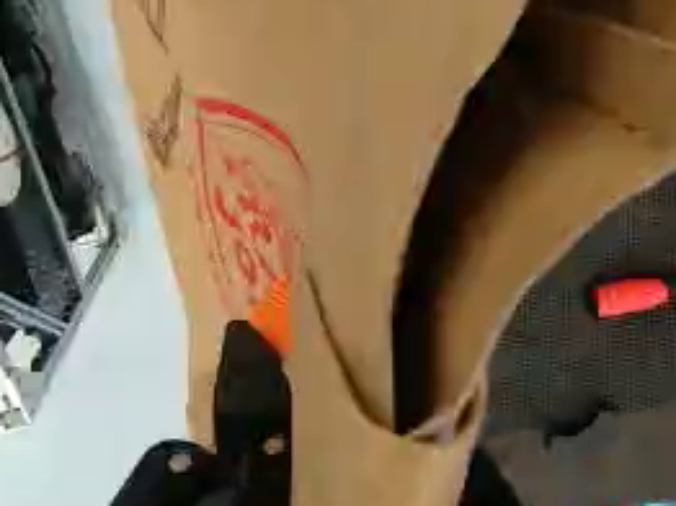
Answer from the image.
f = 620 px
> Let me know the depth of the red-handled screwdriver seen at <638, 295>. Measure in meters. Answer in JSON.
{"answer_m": 0.539}
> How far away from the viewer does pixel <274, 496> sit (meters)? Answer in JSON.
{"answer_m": 0.121}
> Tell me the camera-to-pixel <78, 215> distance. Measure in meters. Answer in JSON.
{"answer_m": 1.026}
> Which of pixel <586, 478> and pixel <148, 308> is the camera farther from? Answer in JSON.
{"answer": "pixel <148, 308>"}
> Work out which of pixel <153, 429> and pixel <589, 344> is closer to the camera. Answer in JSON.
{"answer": "pixel <589, 344>"}
